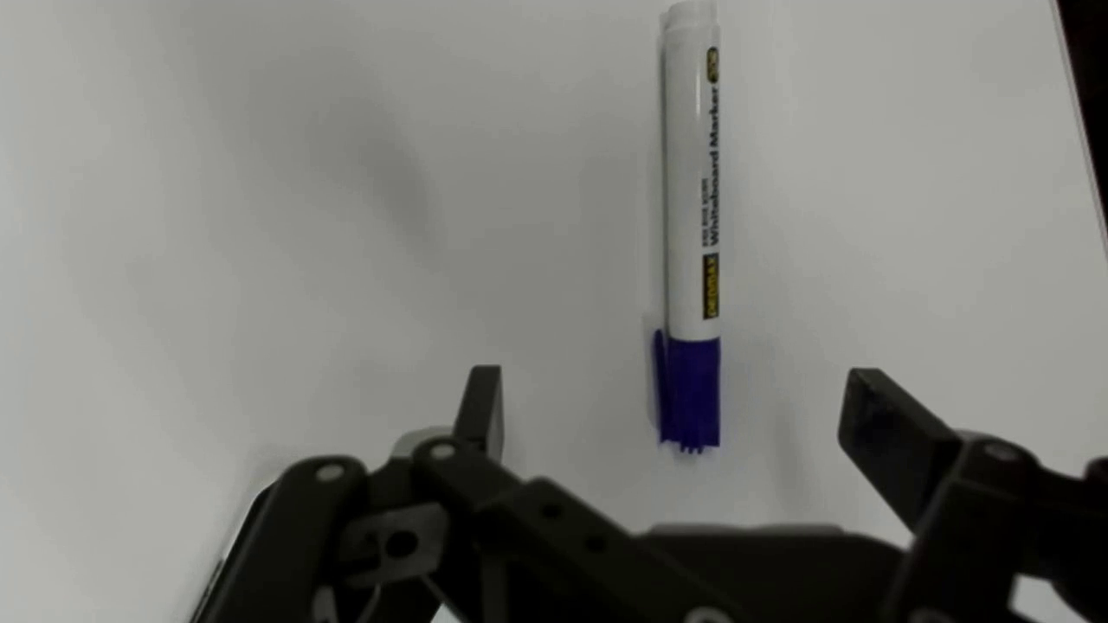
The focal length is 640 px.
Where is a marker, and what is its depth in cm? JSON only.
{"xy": [686, 353], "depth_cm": 19.3}
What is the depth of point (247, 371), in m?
0.208
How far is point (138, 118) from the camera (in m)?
0.190
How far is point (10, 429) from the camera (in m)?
0.211
